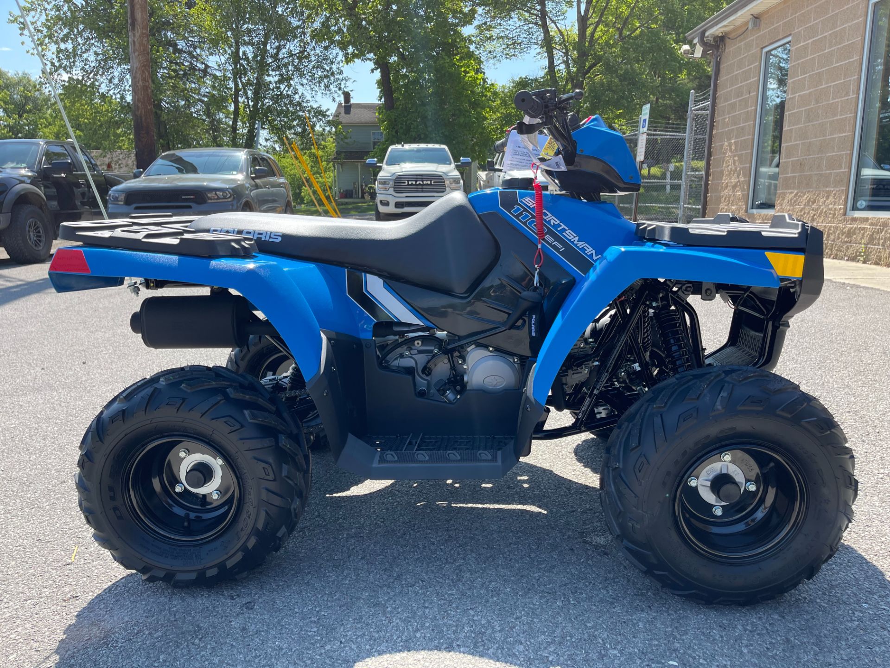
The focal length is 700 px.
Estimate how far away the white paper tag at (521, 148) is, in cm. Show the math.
Opposite edges: (515, 130), (515, 171)
Physical size ≈ 16.5 cm
Size in the image = 171 - 130 = 41 px
Distance = focal length · physical size / size in the image = 700 · 16.5 / 41 = 281.7 cm
